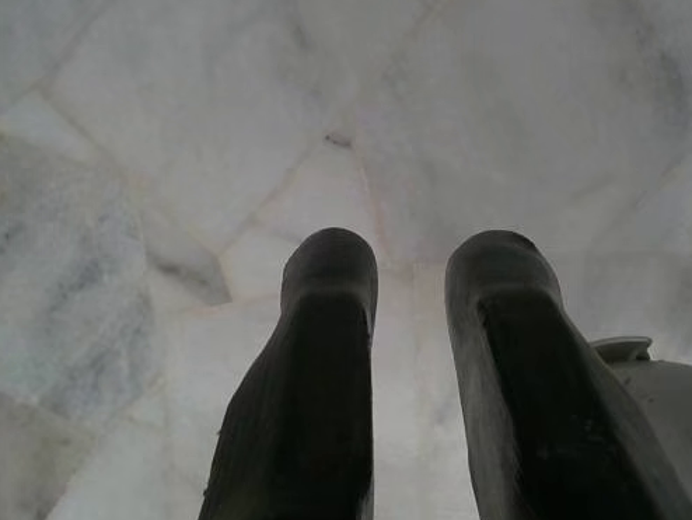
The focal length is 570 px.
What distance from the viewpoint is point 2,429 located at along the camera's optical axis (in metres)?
0.742

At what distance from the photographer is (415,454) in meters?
0.643

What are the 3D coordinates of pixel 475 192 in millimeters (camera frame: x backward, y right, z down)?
(-603, 139, -73)

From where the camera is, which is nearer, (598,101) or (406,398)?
(598,101)

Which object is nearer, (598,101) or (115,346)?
(598,101)

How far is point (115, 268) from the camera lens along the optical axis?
2.269ft

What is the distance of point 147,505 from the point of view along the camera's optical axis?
28.03 inches

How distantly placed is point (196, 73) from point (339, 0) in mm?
184

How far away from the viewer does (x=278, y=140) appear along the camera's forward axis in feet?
2.096

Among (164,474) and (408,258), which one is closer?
(408,258)

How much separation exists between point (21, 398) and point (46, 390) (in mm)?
38

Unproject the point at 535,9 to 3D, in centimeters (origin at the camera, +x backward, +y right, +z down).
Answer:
(-57.4, 19.9, -26.4)

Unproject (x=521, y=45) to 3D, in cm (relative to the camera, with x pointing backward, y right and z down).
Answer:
(-58.0, 18.6, -22.7)

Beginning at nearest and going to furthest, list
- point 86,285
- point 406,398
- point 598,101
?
1. point 598,101
2. point 406,398
3. point 86,285

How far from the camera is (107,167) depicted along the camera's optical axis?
2.240 ft

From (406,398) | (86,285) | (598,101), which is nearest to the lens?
(598,101)

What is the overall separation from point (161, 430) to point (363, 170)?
1.299 ft

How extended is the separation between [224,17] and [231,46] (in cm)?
3.5

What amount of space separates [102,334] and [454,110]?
1.618 feet

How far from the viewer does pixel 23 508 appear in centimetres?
74.6

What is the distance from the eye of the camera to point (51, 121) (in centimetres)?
69.3

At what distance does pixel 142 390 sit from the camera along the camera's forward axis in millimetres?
700

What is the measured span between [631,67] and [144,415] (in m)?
0.676
